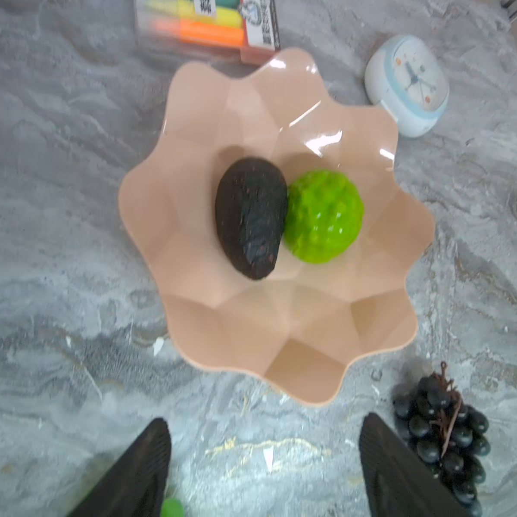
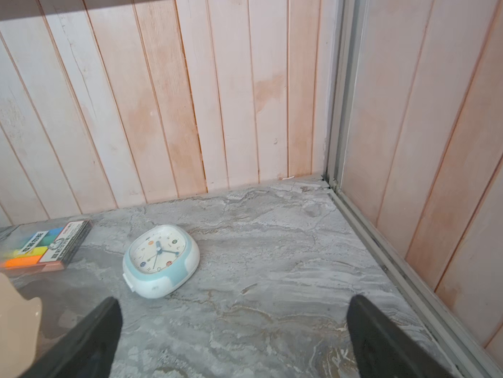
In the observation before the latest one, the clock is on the right.
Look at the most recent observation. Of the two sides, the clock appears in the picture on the left.
